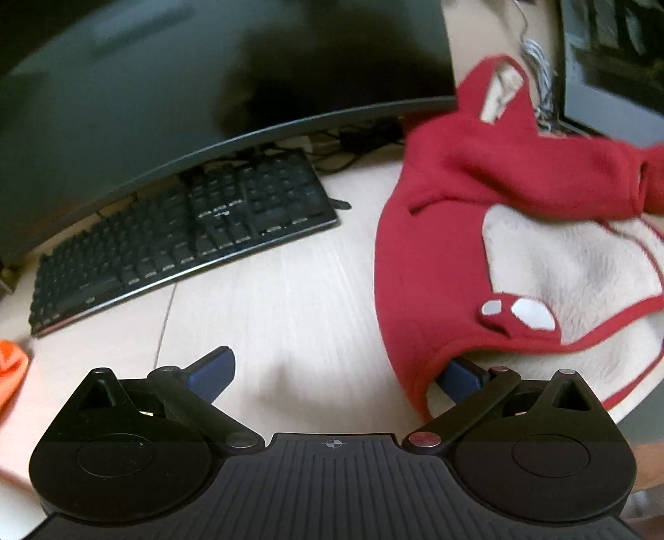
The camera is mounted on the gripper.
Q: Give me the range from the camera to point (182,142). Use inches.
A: About 12.1 in from the camera.
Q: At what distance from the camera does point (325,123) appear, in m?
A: That's 0.333 m.
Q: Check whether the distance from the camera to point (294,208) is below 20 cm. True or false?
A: False
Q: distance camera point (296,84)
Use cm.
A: The camera is 30.0 cm from point (296,84).
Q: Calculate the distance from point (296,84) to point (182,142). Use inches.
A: Roughly 5.8 in.
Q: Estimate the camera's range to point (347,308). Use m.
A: Its depth is about 0.251 m.
